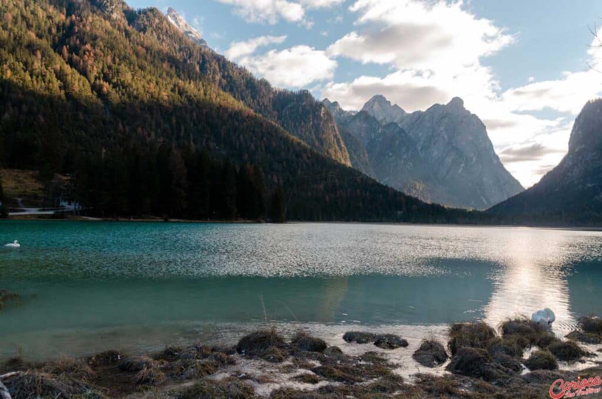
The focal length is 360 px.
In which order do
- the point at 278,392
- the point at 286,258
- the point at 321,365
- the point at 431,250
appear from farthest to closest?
the point at 431,250 → the point at 286,258 → the point at 321,365 → the point at 278,392

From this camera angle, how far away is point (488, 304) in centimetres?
2508

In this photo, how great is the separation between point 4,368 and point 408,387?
12.4 metres

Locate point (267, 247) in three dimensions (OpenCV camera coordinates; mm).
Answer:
(-4965, 7162, 54094)

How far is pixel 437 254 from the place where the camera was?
5534cm

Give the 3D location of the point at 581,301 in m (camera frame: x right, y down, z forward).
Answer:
(21.29, 7.71, 27.50)

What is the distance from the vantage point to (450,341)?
50.6 ft

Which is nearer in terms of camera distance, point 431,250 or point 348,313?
point 348,313

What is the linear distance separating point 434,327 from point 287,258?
1030 inches

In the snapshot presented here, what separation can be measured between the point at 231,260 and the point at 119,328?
23524mm

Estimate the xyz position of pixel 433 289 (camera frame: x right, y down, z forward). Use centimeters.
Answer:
(1079, 730, 2945)

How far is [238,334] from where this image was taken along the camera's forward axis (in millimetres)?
16359

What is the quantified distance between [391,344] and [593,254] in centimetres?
6731

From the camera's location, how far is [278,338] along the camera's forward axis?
14680 mm

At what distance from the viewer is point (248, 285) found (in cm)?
2762

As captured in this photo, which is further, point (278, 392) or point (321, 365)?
point (321, 365)

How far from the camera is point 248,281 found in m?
29.2

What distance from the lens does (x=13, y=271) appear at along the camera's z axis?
2880 centimetres

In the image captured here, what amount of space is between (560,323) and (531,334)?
5738 millimetres

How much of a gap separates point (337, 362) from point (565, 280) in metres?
34.5

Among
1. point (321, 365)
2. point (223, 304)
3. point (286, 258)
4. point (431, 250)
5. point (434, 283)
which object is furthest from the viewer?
point (431, 250)

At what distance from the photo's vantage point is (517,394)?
32.9 ft

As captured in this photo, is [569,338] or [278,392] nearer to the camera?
[278,392]
